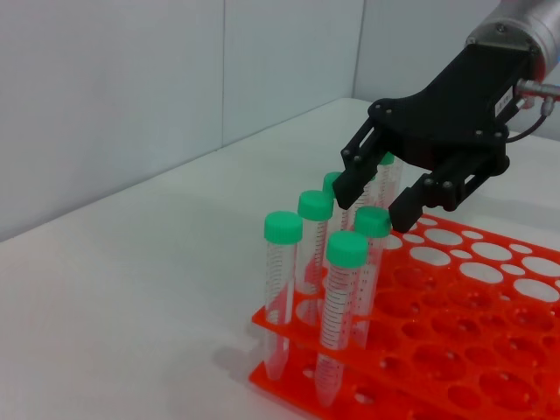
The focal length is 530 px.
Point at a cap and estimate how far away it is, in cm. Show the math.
Location: (372, 220)
Edges: (354, 222), (390, 222)
Apparent size = 390 − 354 = 36 px
Physical size ≈ 2.0 cm
Distance = focal length × physical size / apparent size = 530 × 2.0 / 36 = 29.4 cm
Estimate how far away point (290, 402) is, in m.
0.33
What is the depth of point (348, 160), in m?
0.34
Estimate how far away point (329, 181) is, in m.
0.34
